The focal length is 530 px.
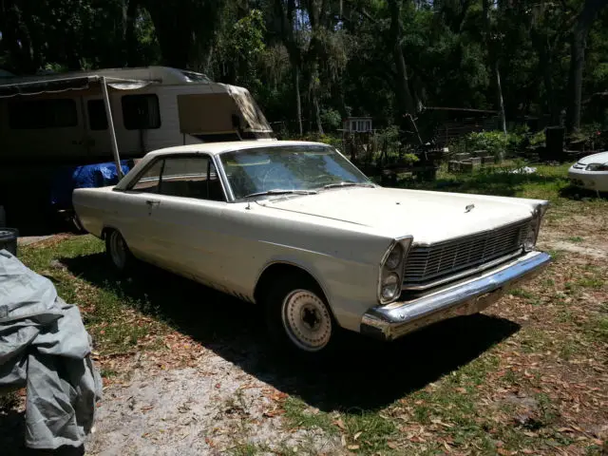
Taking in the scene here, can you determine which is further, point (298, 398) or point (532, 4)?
point (532, 4)

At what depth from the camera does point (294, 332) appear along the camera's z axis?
12.5 feet

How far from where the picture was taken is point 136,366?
404cm

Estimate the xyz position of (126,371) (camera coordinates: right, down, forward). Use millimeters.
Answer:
(-1318, 1071, 3947)

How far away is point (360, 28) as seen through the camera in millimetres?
31172

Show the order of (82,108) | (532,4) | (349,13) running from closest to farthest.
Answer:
(82,108) < (532,4) < (349,13)

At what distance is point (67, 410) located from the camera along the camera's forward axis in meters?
2.69

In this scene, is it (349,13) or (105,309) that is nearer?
(105,309)

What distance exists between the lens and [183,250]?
15.2ft

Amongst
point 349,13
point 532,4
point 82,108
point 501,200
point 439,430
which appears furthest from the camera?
point 349,13

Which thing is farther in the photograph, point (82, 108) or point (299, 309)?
point (82, 108)

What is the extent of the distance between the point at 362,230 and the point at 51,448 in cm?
202

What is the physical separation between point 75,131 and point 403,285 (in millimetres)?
10598

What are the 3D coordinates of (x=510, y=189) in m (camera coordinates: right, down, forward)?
(4.25, -0.79, 10.92)

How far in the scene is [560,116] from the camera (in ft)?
93.7

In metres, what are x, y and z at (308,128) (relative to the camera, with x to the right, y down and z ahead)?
(0.24, -5.65, 30.20)

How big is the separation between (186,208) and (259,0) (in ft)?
96.0

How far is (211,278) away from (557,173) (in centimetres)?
1134

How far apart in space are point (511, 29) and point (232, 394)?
29219mm

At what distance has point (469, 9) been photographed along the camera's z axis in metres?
30.2

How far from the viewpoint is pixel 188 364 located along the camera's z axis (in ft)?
13.1

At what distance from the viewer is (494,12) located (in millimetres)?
28953

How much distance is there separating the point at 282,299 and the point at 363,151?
32.5 ft
